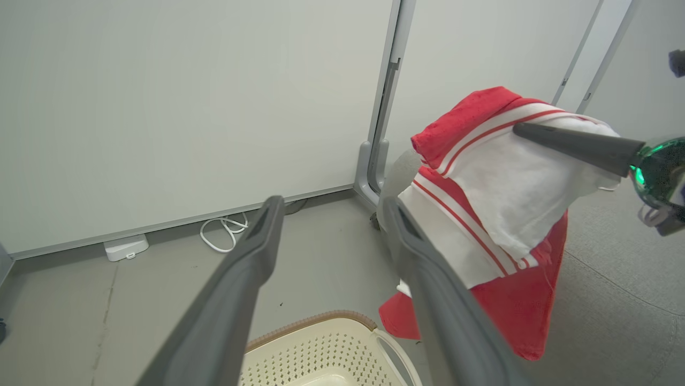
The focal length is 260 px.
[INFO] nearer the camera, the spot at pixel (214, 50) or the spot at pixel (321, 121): The spot at pixel (214, 50).
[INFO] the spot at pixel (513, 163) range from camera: 8.2 inches.
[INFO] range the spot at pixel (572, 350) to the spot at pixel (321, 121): 27.0 inches.
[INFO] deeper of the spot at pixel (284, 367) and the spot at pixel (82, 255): The spot at pixel (82, 255).
